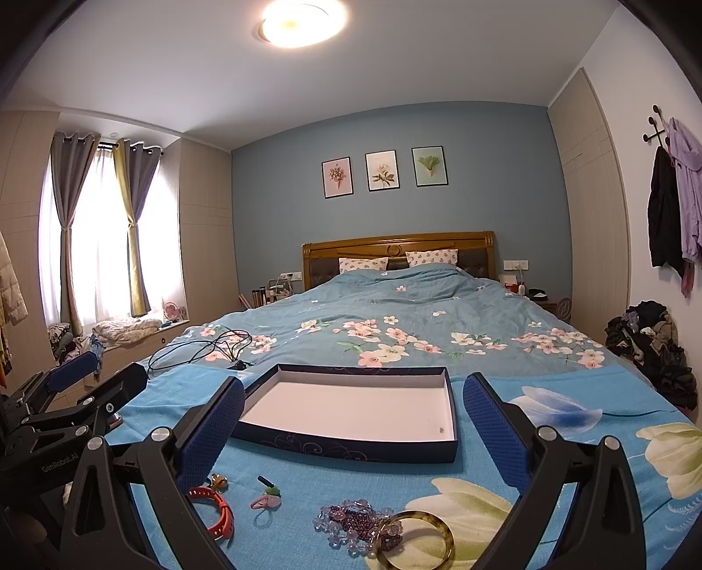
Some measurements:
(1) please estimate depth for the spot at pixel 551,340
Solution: Close to 70.2 cm.
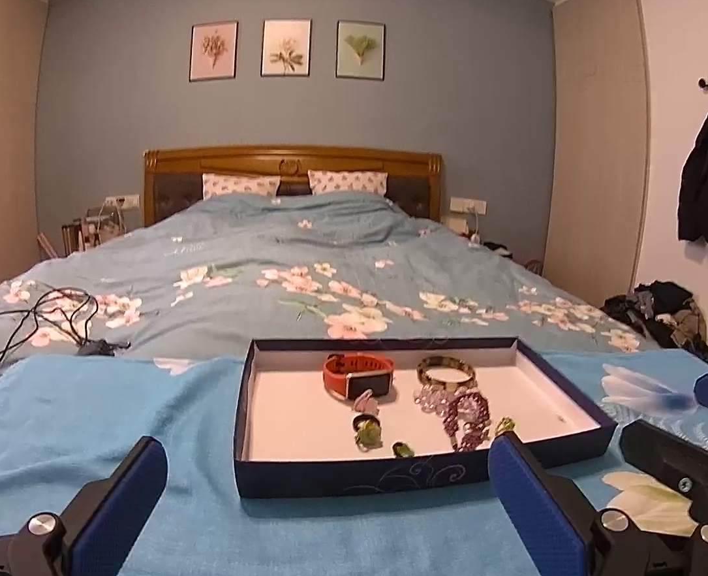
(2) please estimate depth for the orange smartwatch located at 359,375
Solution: Close to 34.0 cm.
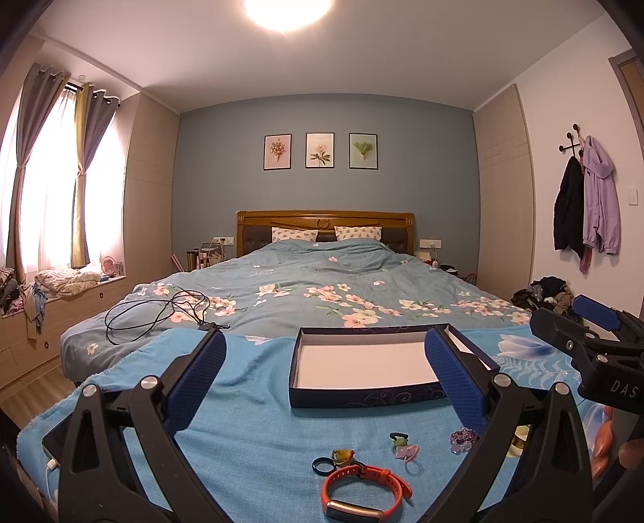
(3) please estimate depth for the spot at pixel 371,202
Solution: Close to 244.3 cm.
